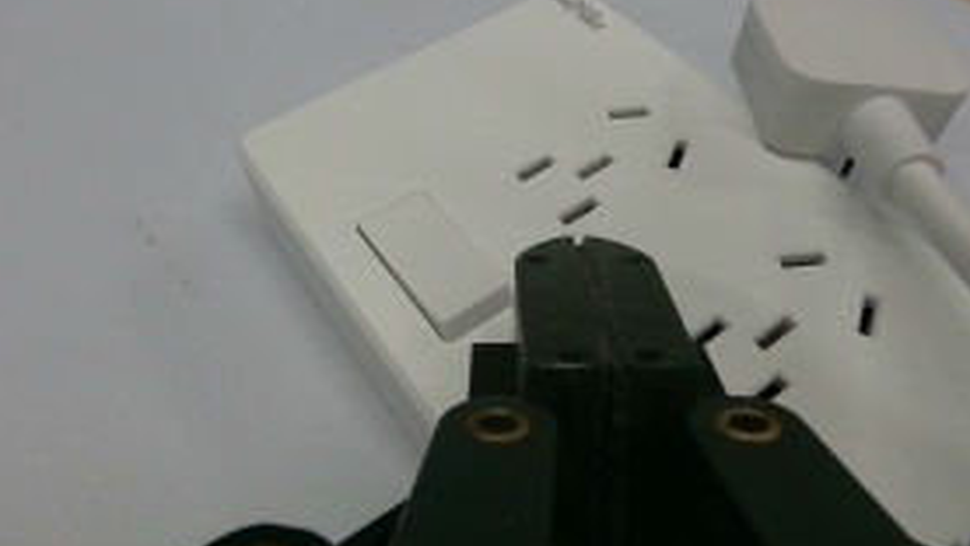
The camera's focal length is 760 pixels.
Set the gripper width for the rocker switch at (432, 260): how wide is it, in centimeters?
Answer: 1.4 cm
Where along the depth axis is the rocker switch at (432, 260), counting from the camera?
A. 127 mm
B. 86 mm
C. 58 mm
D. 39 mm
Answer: A. 127 mm
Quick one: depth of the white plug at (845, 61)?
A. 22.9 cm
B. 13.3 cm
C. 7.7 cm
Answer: B. 13.3 cm
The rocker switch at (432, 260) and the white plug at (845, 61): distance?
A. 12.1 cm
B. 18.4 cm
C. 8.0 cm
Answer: C. 8.0 cm
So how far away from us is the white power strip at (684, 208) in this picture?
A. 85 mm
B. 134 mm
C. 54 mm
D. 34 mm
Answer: B. 134 mm
